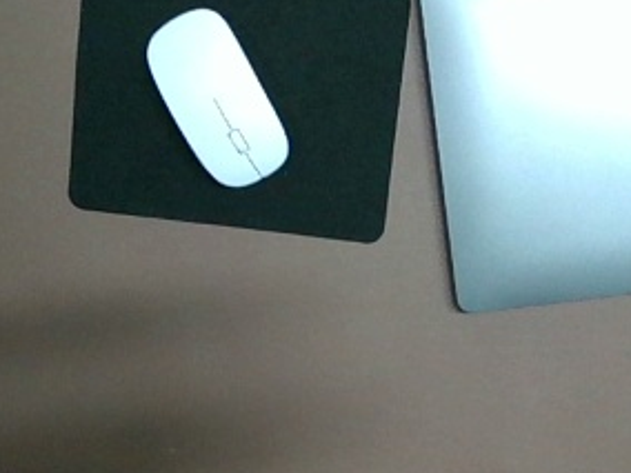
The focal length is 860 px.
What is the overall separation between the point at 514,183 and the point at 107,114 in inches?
10.33

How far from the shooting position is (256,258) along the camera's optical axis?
565 mm

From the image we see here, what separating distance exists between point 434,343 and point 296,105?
178 mm

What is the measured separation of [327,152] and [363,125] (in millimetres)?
28

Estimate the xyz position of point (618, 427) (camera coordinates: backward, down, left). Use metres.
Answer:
(-0.556, 0.127, -0.202)

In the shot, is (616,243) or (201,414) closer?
(616,243)

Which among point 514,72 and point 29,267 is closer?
point 514,72

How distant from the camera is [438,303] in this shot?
0.557 m

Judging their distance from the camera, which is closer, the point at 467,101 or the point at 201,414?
the point at 467,101

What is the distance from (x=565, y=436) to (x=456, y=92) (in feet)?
0.781

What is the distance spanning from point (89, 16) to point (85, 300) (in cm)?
18.3

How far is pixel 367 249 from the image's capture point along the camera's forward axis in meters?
0.557

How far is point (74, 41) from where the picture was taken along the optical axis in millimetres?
558

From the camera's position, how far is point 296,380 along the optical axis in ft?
1.881

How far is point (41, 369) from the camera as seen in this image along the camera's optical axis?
58.9 cm

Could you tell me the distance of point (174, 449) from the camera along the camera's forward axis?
0.588 m

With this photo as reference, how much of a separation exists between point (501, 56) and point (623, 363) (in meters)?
0.214

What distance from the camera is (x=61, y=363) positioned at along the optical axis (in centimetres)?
58.7

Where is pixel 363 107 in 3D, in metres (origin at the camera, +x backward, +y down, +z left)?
(-0.545, -0.081, -0.031)

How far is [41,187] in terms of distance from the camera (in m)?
0.573

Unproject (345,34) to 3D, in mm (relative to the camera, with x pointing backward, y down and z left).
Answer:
(-540, -126, -20)
